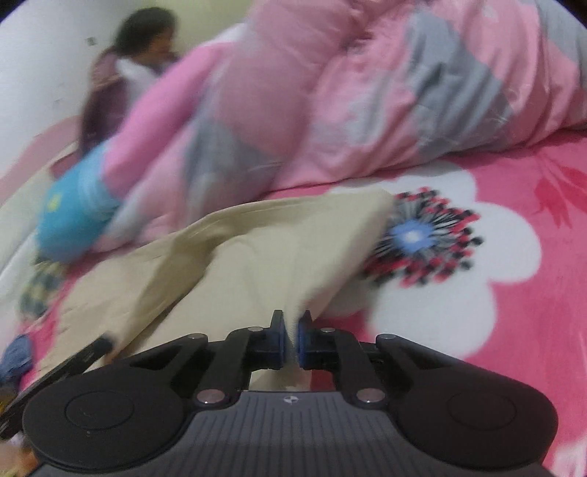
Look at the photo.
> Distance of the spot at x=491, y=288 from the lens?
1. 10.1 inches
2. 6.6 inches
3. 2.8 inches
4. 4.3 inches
2. 6.6 inches
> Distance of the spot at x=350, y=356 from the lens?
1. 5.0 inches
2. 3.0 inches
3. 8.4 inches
2. 3.0 inches
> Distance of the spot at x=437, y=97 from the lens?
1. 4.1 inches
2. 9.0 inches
2. 9.0 inches
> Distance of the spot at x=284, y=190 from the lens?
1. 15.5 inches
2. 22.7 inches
1. 15.5 inches
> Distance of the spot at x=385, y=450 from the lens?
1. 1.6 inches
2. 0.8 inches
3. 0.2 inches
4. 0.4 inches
1. 1.6 inches
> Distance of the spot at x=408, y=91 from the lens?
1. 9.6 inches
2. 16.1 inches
1. 9.6 inches
